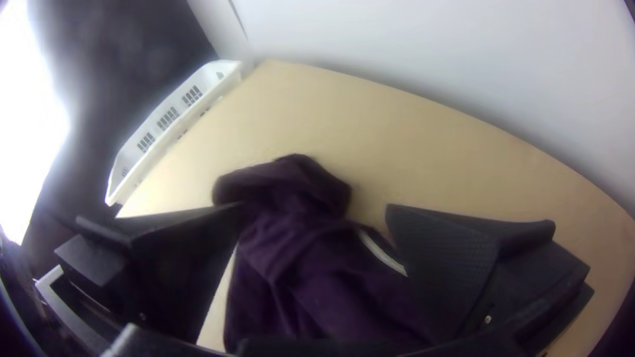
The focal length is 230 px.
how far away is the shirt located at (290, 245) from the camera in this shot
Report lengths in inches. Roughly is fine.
8 inches.
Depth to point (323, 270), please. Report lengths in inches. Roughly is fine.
8 inches.
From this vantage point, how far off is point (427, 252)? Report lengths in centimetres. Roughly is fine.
7 centimetres.
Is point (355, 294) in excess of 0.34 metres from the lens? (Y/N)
N.
